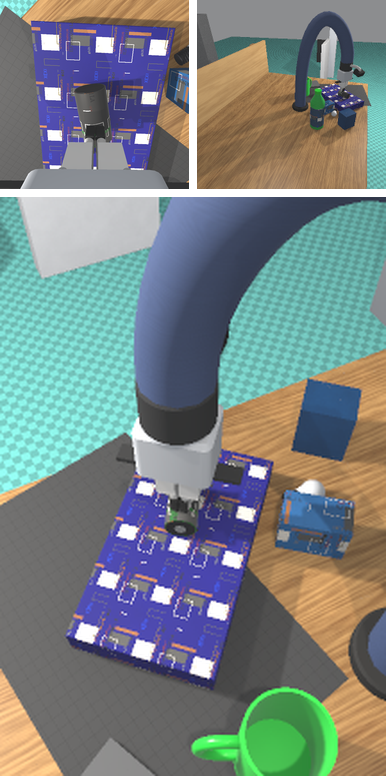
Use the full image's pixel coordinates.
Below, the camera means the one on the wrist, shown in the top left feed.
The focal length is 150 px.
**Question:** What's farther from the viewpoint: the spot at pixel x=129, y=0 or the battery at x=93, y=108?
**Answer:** The spot at pixel x=129, y=0.

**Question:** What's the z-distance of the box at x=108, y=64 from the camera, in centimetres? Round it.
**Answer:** 16 cm.

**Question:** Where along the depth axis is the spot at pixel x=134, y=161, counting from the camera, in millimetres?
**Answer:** 205 mm.

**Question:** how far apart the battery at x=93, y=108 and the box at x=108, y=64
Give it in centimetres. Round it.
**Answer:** 5 cm.

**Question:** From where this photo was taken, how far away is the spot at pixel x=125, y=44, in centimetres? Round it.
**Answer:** 16 cm.

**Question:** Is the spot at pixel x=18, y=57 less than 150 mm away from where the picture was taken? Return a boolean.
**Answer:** False

